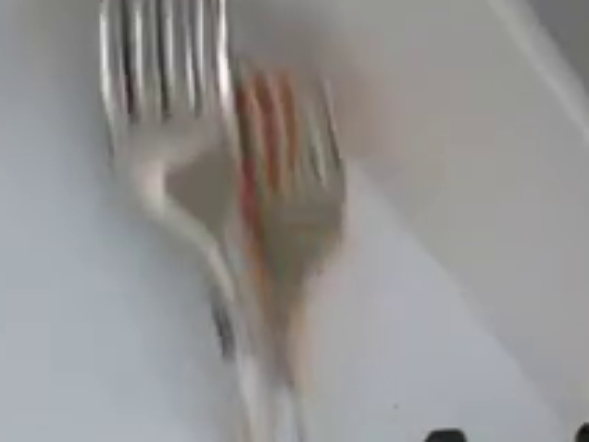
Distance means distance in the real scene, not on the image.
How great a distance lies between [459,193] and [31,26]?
0.308ft

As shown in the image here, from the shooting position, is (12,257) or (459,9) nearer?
(459,9)

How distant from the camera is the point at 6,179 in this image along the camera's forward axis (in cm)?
19.3

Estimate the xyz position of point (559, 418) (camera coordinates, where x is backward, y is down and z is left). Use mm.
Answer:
(-226, 51, -69)

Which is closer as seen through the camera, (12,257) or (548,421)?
(12,257)

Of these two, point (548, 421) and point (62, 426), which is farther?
point (548, 421)

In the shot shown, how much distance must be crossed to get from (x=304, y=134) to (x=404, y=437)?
76 millimetres

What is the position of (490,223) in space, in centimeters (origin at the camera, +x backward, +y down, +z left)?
(-19.3, 0.1, -4.3)

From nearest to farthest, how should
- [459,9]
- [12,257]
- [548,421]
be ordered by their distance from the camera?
[459,9] < [12,257] < [548,421]

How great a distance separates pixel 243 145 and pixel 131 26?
0.03m

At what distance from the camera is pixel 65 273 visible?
195 millimetres

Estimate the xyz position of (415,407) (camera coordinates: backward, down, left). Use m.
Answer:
(-0.217, 0.046, -0.030)

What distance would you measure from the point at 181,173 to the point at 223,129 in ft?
0.04

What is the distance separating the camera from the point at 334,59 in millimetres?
187

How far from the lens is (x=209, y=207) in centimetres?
19.7

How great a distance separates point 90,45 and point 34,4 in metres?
0.01

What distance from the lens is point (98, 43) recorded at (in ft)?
0.65

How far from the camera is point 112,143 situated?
0.632ft

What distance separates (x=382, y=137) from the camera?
19.7cm

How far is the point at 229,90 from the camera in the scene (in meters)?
0.20

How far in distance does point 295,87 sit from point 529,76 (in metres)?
0.06

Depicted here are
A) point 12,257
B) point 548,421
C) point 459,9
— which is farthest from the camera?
point 548,421

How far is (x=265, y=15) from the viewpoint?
190 mm
